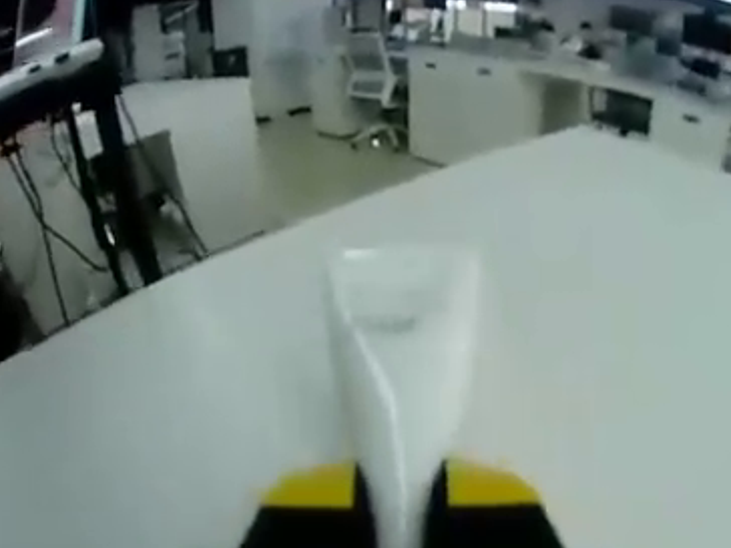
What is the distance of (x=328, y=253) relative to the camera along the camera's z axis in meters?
0.31

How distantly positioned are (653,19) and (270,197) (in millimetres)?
4154

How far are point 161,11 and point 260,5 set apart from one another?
1465 millimetres

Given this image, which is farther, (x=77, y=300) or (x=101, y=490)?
(x=77, y=300)

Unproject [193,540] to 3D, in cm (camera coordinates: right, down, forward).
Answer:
(-6.9, 10.3, 13.1)

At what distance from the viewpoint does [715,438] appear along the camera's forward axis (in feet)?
0.46

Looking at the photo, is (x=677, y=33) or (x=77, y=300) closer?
(x=77, y=300)

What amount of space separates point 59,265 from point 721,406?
1.80 meters

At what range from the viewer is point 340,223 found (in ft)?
1.16

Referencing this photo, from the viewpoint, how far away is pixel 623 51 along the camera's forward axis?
3318 millimetres

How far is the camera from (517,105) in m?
2.11

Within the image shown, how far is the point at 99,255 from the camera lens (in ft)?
4.59

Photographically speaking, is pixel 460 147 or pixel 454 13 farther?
pixel 454 13

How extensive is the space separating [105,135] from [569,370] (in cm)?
57.4

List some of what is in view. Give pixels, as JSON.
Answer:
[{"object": "white tube", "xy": [402, 388]}]

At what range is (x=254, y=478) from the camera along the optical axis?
0.16 m

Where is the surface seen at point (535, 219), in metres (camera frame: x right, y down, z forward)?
(0.147, -0.048, 0.345)

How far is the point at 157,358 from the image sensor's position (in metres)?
0.22
